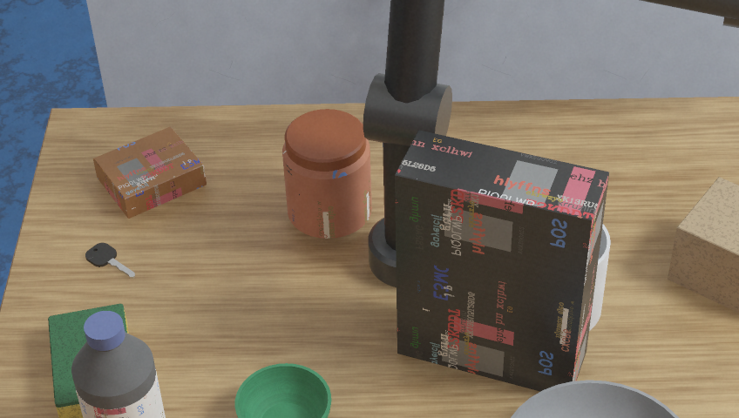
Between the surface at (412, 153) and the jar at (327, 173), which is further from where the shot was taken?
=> The jar at (327, 173)
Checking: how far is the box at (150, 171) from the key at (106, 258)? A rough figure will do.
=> Roughly 0.1m
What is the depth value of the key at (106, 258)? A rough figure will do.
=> Roughly 1.4m
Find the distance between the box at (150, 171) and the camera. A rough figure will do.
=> Roughly 1.4m
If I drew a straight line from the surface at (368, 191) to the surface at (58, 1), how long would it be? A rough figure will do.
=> Roughly 1.5m
